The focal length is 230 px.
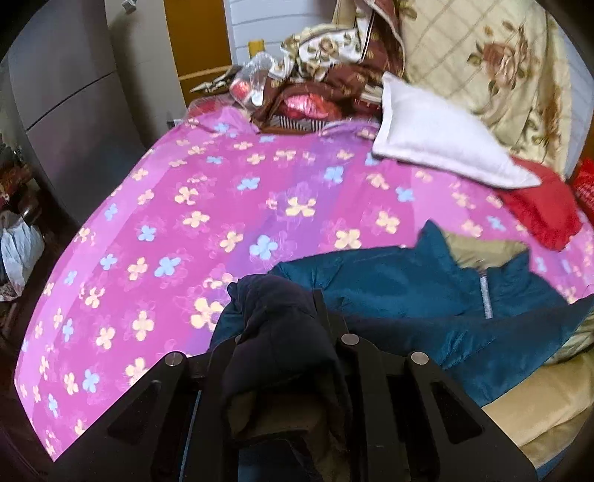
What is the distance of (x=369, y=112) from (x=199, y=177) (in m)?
0.494

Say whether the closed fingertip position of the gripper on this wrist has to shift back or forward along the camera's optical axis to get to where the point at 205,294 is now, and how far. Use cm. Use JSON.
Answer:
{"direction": "forward", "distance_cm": 12.8}

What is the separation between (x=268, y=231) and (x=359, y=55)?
62.7 centimetres

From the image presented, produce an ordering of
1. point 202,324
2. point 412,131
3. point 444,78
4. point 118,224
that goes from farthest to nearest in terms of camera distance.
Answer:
point 444,78 → point 412,131 → point 118,224 → point 202,324

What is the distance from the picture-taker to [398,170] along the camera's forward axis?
1.283ft

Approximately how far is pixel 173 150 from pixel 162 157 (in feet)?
0.114

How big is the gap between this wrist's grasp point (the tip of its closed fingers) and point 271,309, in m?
0.038

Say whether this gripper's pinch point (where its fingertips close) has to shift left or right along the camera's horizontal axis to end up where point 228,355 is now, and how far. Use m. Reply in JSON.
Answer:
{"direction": "left", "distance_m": 0.024}

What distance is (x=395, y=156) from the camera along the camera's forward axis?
39.8cm

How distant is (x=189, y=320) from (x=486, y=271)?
389mm

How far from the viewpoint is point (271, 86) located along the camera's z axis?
1.828 ft

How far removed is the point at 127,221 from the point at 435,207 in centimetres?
55.5

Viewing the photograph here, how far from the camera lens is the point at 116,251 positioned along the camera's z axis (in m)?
0.310

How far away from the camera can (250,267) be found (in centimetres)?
28.0

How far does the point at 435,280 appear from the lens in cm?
23.1

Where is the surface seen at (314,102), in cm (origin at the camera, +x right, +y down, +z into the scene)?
(5.6, -38.5, 54.0)

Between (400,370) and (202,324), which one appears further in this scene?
(202,324)

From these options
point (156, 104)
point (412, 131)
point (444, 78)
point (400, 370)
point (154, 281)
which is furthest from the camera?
point (156, 104)

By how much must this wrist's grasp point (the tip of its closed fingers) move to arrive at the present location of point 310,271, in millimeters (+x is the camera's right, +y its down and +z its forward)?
(18, -4, 109)

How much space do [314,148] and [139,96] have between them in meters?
1.306

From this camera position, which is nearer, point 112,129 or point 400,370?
point 400,370

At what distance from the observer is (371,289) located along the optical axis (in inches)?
8.85

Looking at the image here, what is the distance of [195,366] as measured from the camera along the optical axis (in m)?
0.069

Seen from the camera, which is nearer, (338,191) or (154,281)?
(154,281)

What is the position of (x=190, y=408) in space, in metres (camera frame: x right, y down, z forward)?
(-0.035, 0.055, 0.056)

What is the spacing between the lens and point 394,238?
29.9cm

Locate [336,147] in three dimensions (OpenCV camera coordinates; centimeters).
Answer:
(9.1, -20.5, 45.6)
